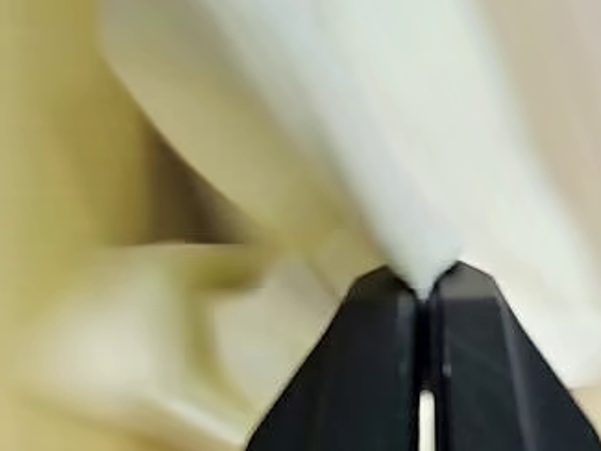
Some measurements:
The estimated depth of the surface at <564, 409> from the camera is 5.8 cm.
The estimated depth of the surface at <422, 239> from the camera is 8.1 cm.
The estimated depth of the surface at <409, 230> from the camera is 8.2 cm.
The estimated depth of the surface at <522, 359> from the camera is 6.3 cm.
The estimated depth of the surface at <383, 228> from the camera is 8.3 cm.
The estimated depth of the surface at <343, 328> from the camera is 7.1 cm.
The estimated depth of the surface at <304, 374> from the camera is 6.7 cm.
